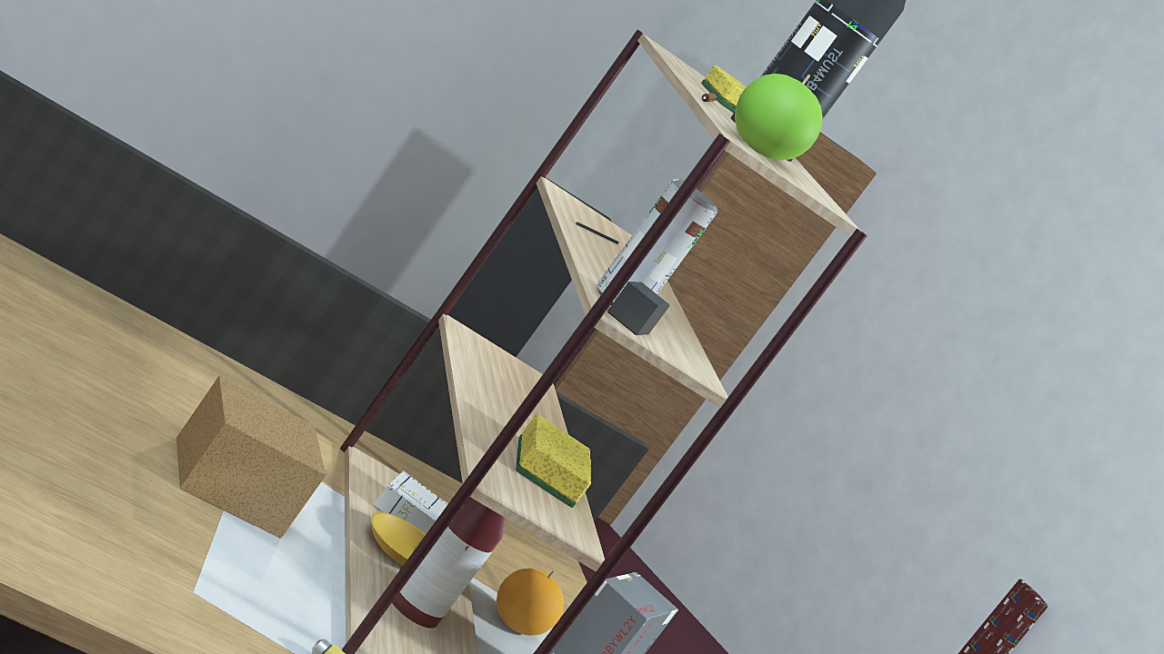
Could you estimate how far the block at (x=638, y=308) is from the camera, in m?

1.78 metres

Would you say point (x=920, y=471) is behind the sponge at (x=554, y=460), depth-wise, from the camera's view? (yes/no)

yes

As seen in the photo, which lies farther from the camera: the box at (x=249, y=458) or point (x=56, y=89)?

point (x=56, y=89)

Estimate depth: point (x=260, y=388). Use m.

2.30 metres

